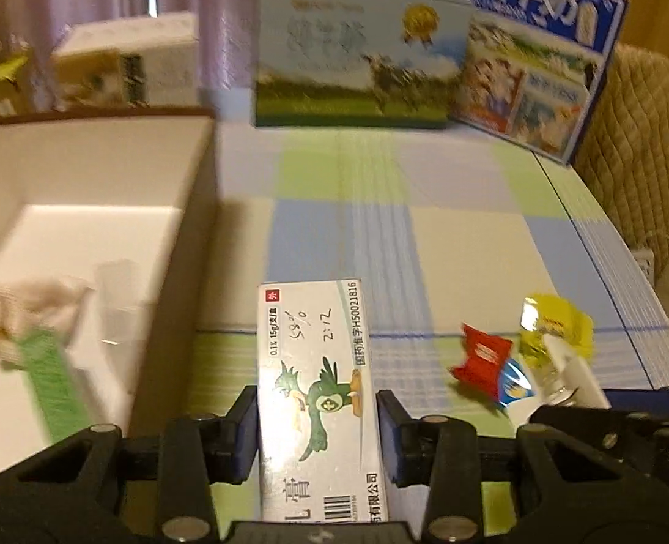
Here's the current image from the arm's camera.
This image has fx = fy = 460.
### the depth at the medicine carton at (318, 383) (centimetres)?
The medicine carton at (318, 383) sits about 13.1 centimetres away.

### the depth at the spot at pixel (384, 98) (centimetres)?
The spot at pixel (384, 98) sits about 57.8 centimetres away.

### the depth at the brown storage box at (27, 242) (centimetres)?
The brown storage box at (27, 242) sits about 39.1 centimetres away.

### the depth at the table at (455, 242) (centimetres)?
The table at (455, 242) sits about 46.5 centimetres away.

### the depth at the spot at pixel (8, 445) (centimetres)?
The spot at pixel (8, 445) sits about 25.1 centimetres away.

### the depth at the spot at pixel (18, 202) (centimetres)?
The spot at pixel (18, 202) sits about 41.5 centimetres away.

